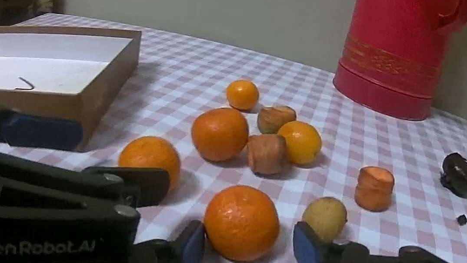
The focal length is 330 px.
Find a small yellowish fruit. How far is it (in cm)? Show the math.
Location: (324, 217)
Endpoints: (311, 201), (341, 231)
Size in pixels = sqrt((341 - 311)^2 + (231 - 201)^2) = 42 px
Physical size ≈ 2.4 cm
Depth = focal length * physical size / size in pixels = 330 * 2.4 / 42 = 18.9 cm
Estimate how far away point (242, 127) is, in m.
0.229
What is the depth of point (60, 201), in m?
0.075
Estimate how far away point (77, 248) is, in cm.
7.4
